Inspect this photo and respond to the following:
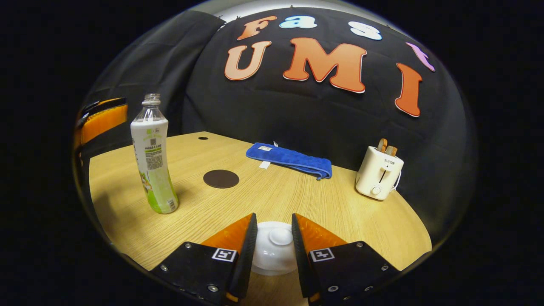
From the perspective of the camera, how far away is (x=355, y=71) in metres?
0.351

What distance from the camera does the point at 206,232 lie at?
6.07 inches

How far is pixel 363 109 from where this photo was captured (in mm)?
395

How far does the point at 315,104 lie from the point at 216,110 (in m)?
0.529

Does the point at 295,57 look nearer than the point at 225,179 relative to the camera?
No

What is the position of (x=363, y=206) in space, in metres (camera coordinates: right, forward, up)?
(0.231, 0.270, -0.145)

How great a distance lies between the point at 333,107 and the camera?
1.465 ft

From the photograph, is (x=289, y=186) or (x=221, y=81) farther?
(x=221, y=81)

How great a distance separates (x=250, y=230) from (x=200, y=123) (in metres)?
0.846

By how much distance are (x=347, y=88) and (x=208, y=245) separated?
587 millimetres

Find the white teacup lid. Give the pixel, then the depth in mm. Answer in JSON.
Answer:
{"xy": [275, 246], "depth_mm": 96}

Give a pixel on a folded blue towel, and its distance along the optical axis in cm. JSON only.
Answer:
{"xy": [291, 159], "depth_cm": 47.5}

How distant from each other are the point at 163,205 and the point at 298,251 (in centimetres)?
21.0

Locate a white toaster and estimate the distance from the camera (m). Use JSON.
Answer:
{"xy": [379, 172], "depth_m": 0.283}

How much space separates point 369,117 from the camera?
39.5 cm

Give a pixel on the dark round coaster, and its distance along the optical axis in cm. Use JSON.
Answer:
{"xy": [221, 179], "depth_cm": 31.3}

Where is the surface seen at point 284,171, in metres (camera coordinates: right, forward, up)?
(0.035, 0.425, -0.052)

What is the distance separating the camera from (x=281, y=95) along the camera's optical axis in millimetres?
515

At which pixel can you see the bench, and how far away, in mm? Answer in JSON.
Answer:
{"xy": [272, 195], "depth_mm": 289}

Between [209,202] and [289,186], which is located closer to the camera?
[209,202]

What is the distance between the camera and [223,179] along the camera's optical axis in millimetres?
313

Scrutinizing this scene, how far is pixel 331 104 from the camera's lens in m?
0.446
